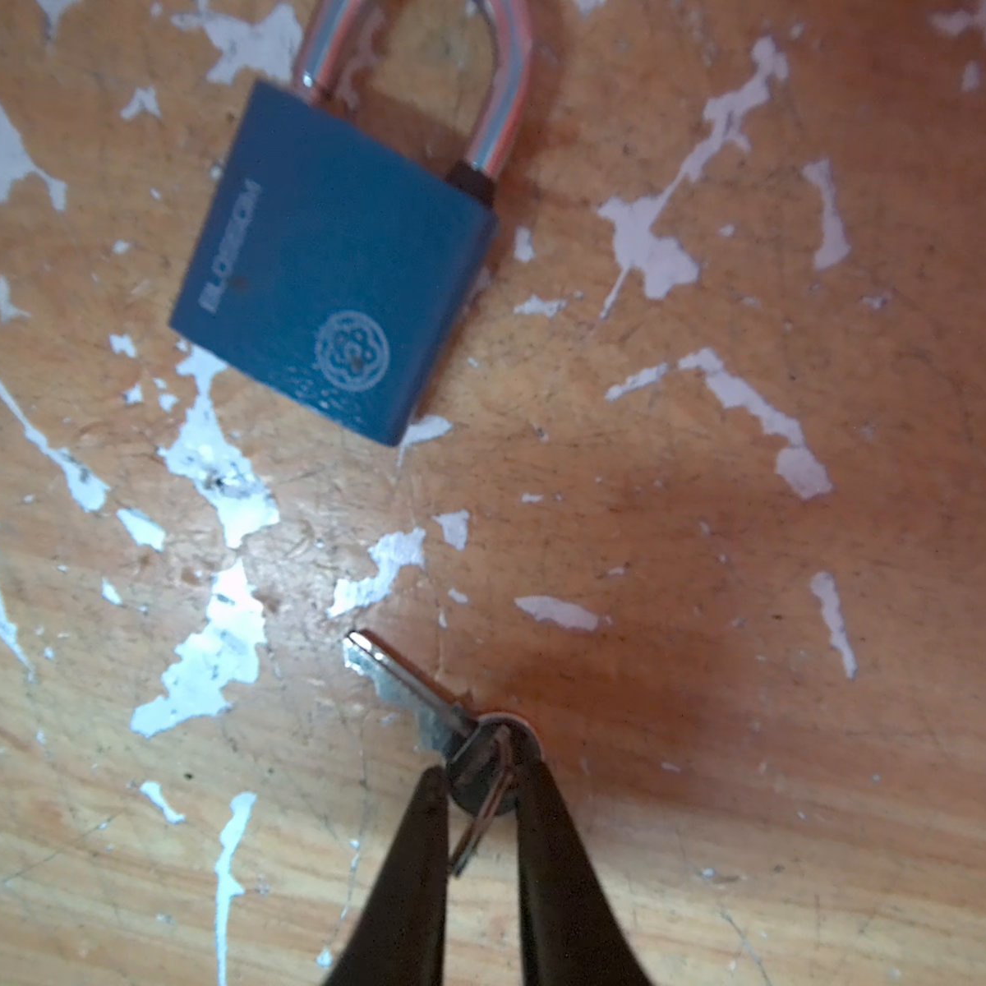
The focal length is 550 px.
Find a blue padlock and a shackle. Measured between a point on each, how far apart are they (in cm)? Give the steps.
Blue padlock: at (343, 248), depth ≈ 7.5 cm
Shackle: at (513, 49), depth ≈ 7.5 cm
Offset across the image ≈ 3.4 cm
Depth offset = 7.5 − 7.5 = 0.0 cm
Straight-line distance = √(offset across the image² + depth offset²) = √(3.4² + 0.0²) = 3.4 cm
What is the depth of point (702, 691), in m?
0.099
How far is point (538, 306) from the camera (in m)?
0.089
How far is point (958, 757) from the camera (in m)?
0.098
